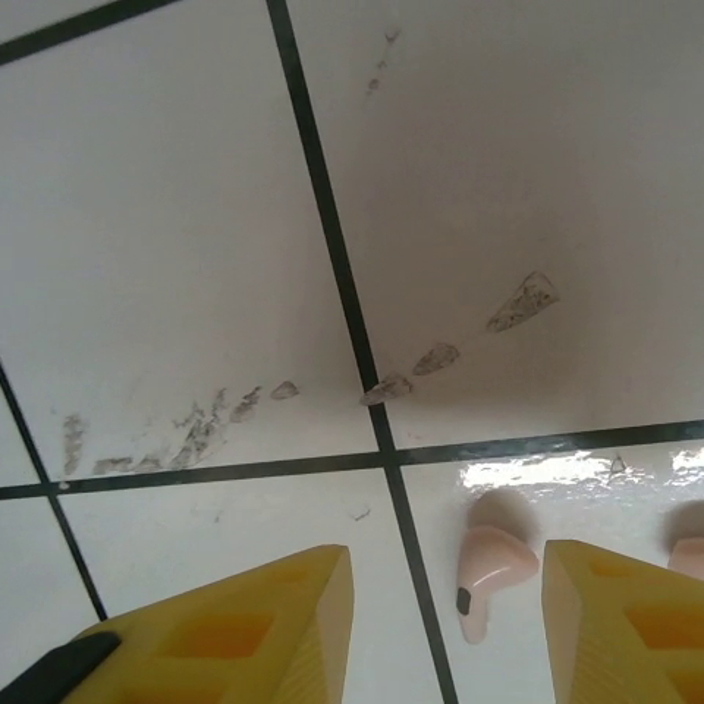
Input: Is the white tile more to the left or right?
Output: right
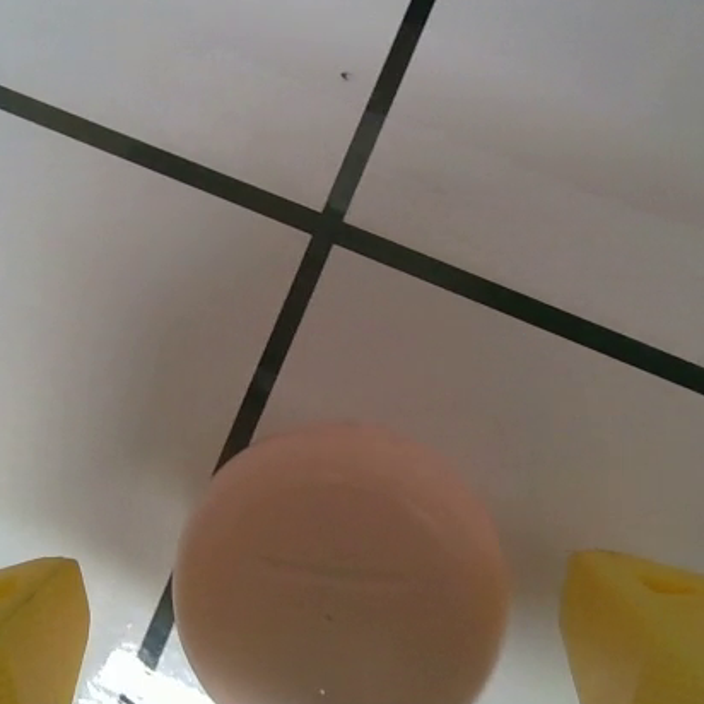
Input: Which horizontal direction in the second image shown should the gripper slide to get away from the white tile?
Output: right
